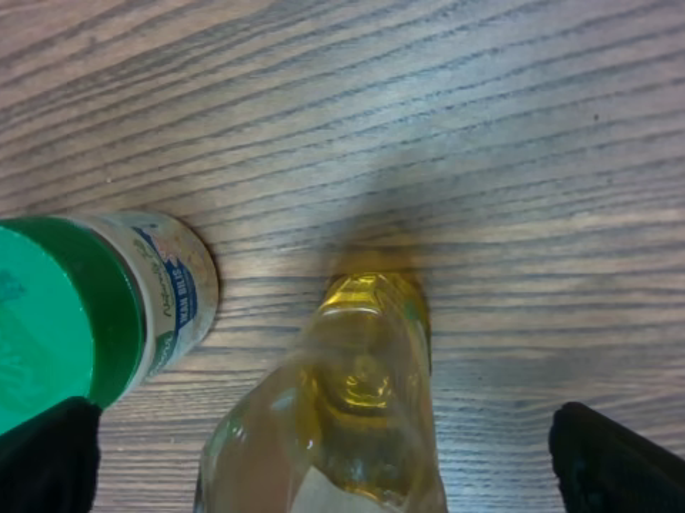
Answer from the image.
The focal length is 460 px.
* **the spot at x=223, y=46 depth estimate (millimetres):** 188
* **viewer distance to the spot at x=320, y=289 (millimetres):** 194
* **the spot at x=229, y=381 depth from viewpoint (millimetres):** 206
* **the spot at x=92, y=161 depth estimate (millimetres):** 203
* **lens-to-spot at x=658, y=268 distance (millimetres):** 174
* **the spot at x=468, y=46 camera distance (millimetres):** 174
